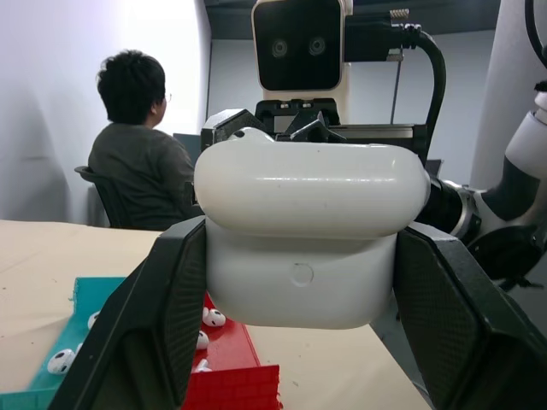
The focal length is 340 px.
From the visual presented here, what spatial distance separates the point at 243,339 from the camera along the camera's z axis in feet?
0.973

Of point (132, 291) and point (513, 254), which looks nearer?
point (132, 291)

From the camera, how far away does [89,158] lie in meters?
0.985

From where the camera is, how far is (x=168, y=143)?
0.985m

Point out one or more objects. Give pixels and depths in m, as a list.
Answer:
- white case (308,248): 0.085 m
- person (138,154): 0.950 m

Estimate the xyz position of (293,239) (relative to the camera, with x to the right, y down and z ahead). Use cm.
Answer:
(0.5, 0.9, 8.5)

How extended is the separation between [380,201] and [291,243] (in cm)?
2.4

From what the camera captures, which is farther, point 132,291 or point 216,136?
point 216,136

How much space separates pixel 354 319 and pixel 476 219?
0.829ft

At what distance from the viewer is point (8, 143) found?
826 millimetres

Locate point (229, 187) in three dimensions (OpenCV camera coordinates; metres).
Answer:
(-0.010, -0.004, 0.075)

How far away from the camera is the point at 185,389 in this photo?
72mm

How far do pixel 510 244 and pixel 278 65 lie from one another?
250 mm

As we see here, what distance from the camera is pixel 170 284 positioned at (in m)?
0.066

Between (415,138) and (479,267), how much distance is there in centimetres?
9.9

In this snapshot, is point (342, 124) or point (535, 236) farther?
point (535, 236)

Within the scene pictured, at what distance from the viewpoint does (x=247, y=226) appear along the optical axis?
7.9 centimetres

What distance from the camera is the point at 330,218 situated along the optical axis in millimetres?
75
